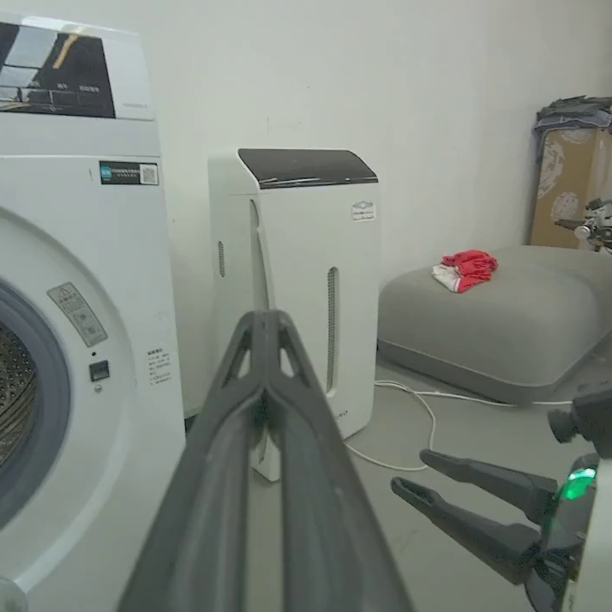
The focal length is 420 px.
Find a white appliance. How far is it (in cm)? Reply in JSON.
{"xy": [294, 198], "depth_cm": 80.4}
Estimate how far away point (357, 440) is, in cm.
113.5
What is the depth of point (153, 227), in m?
0.48
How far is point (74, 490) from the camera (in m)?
0.50
